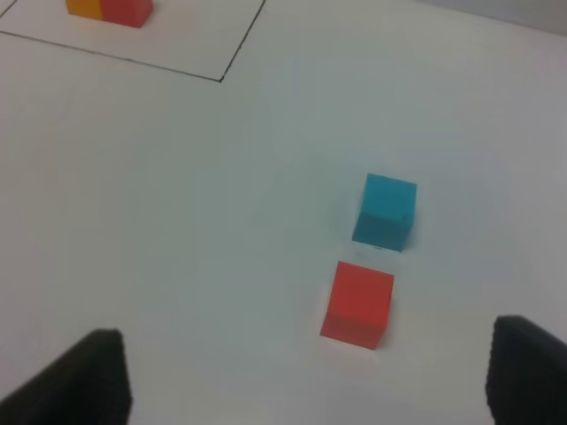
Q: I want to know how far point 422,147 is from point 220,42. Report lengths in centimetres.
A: Around 25.1 cm.
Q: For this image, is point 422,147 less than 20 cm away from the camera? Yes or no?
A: no
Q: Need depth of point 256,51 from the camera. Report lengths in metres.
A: Depth: 0.586 m.
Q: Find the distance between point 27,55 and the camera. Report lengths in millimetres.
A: Looks like 555 mm.
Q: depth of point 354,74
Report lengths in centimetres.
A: Its depth is about 57.1 cm.
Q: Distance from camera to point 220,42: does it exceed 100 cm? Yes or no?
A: no
